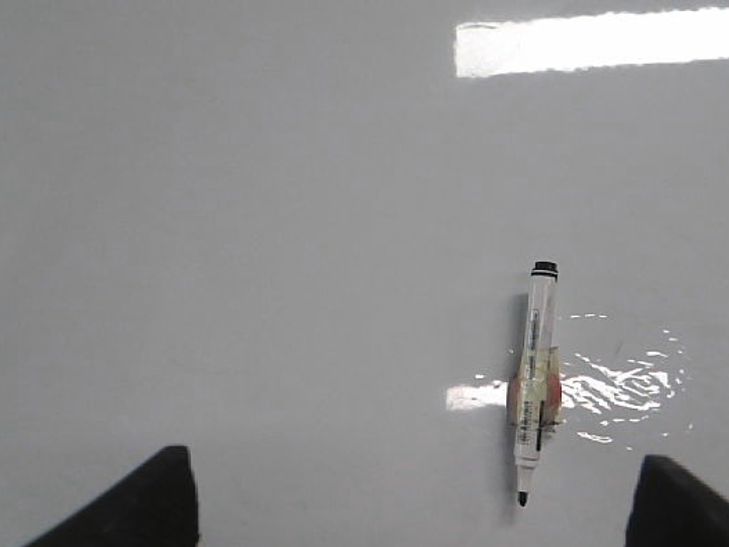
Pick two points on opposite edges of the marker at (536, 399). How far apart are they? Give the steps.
Physical span ≈ 13.1 cm
Edges: (529, 492), (548, 262)
Span in the image = √((548 - 529)² + (492 - 262)²) = 231 px
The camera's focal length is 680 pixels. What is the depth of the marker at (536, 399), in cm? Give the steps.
Depth = focal length · physical span / span in the image = 680 · 13.1 / 231 = 38.6 cm
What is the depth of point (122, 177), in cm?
42.6
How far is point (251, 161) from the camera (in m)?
0.43
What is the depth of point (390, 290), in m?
0.42
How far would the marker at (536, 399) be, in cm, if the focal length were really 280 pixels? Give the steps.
Depth = focal length · physical span / span in the image = 280 · 13.1 / 231 = 15.9 cm
